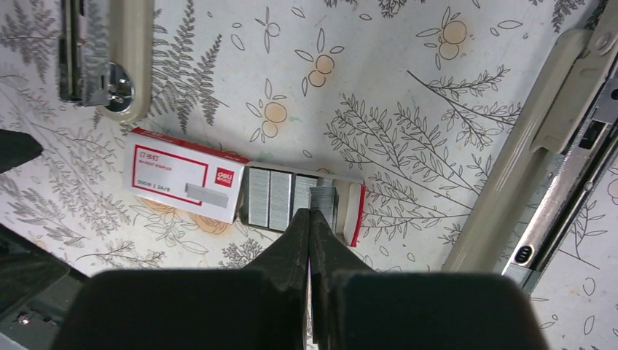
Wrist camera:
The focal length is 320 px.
Say which is more distant from the camera: the box at pixel column 181, row 174 or the stapler at pixel column 559, row 152.
Answer: the box
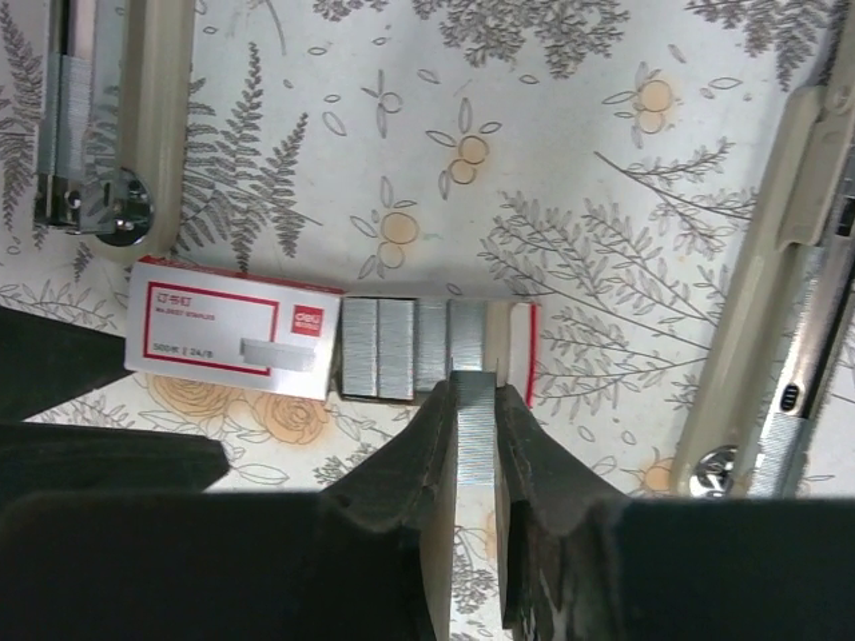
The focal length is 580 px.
Say which is more distant from the camera: the box at pixel column 227, row 327 or the grey staple strip at pixel column 472, row 381.
Answer: the box
